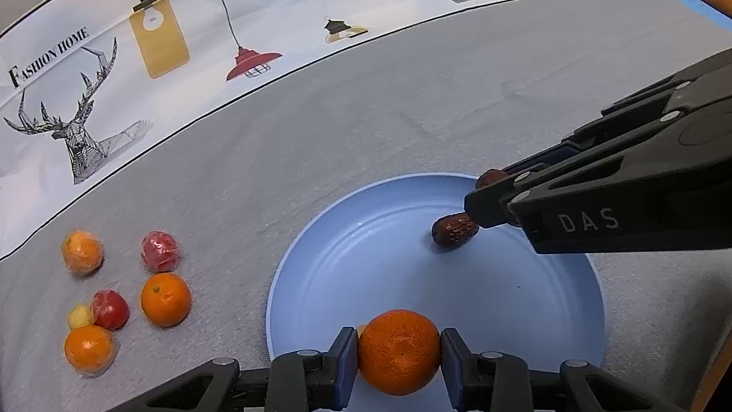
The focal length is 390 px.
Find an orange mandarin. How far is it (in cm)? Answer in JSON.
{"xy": [399, 367], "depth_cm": 13.4}
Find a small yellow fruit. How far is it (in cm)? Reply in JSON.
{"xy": [81, 317], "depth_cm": 21.3}
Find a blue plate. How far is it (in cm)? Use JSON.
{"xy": [465, 302], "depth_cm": 23.7}
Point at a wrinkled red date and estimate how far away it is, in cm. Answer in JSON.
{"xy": [455, 231], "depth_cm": 25.1}
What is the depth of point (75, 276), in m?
0.257
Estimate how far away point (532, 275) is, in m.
0.243
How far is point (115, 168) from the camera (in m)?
0.344
